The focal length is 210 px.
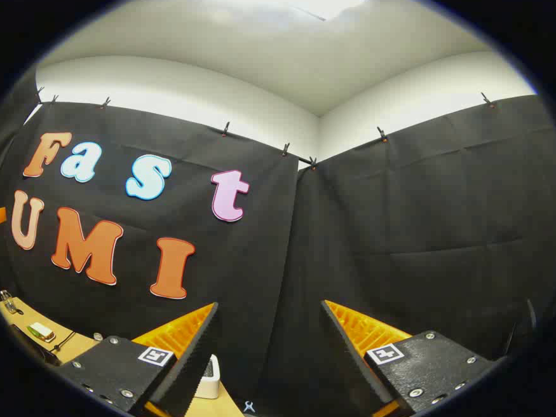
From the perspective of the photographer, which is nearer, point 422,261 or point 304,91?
point 422,261

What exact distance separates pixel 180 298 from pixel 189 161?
0.75 meters

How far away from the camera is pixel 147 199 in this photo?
31.03 inches

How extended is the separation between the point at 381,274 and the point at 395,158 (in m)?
0.55

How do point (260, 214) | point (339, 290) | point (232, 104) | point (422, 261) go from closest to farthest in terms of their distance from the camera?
point (422, 261)
point (339, 290)
point (260, 214)
point (232, 104)

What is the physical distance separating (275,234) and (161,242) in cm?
57.2

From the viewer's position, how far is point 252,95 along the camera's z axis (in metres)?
2.21

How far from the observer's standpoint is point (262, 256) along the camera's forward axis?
999mm

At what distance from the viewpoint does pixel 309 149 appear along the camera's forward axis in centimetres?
251.8

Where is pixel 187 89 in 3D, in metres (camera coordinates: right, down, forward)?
(-0.975, -1.512, 1.740)

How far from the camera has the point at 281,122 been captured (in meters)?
2.38

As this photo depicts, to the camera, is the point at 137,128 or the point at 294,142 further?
the point at 294,142

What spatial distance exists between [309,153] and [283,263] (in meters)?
1.90

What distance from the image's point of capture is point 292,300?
951mm

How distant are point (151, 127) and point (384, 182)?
1.18m

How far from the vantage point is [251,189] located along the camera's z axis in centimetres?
108.0

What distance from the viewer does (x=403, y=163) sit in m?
0.72

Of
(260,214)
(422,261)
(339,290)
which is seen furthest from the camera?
(260,214)

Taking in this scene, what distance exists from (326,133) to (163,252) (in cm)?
229.5

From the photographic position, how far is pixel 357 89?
6.631ft

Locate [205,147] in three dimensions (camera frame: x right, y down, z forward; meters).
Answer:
(-0.385, -0.373, 1.006)

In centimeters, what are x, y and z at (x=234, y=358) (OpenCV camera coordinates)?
(-21.4, 87.6, 76.5)

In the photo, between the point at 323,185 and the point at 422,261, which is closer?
the point at 422,261
